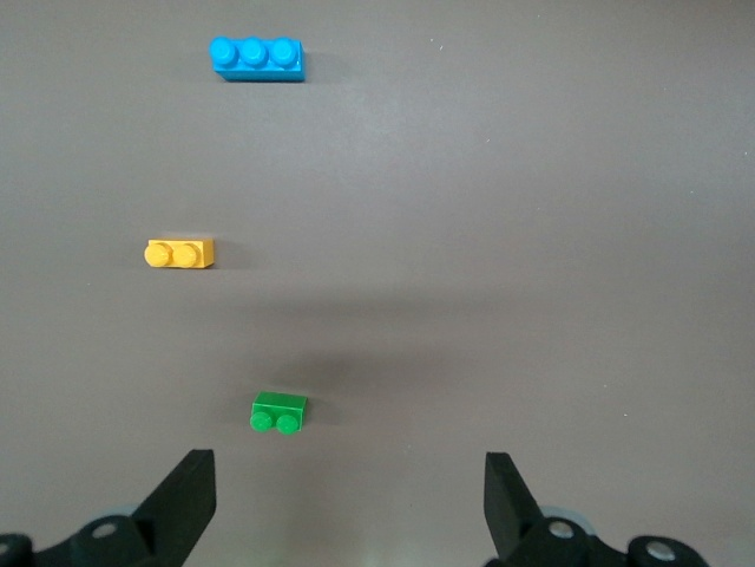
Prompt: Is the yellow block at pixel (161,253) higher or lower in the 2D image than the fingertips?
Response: higher

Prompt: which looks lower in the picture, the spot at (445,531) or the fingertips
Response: the spot at (445,531)

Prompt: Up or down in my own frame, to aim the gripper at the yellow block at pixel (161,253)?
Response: up

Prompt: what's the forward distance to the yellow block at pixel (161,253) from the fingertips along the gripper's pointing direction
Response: 14.0 inches

